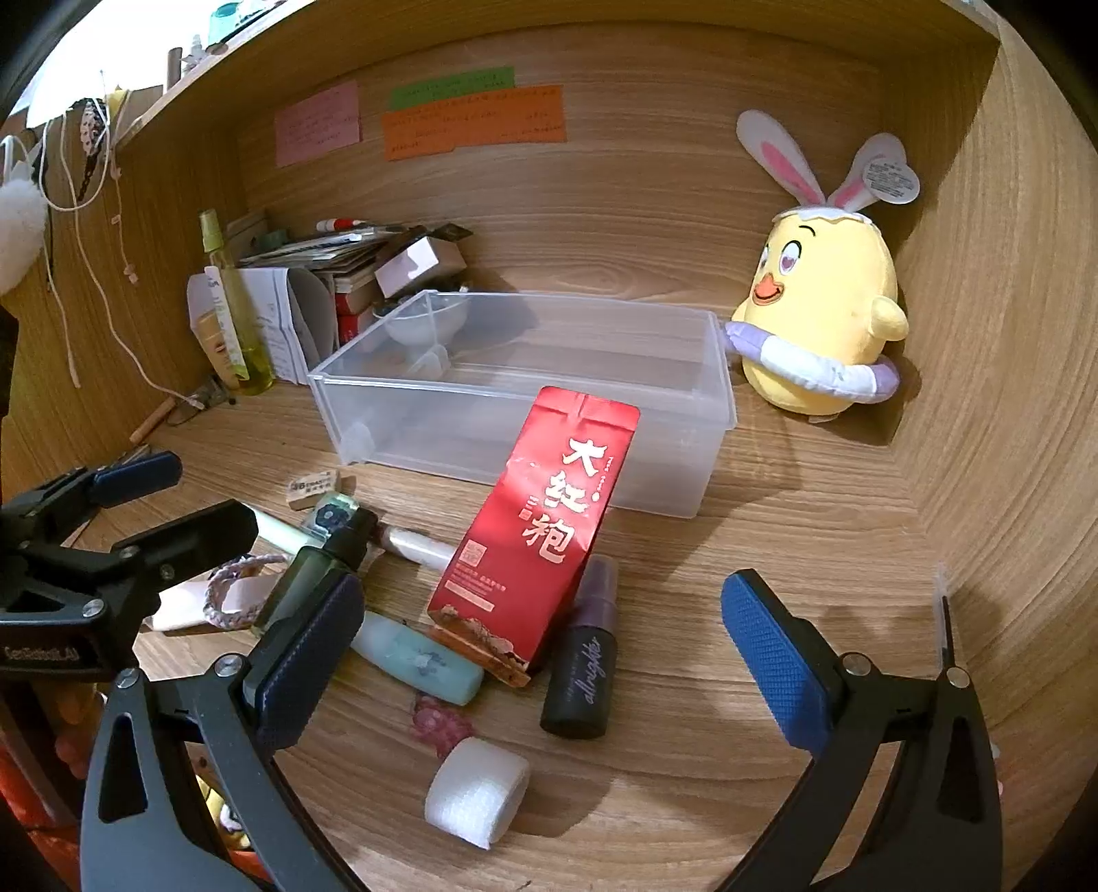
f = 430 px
How far into the scene is the red packet @ [512, 574], counting from the camera?
[A] 25.8 cm
[B] 37.7 cm
[C] 17.6 cm
-> [C] 17.6 cm
Work out how far the orange paper note @ [523, 112] is from the camera's viewpoint.
[A] 59.9 cm
[B] 32.1 cm
[C] 111.5 cm
-> [B] 32.1 cm
What is the longest measurement of the red packet @ [512, 574]?
[A] 13.2 cm
[B] 48.2 cm
[C] 6.9 cm
[D] 25.3 cm
-> [A] 13.2 cm
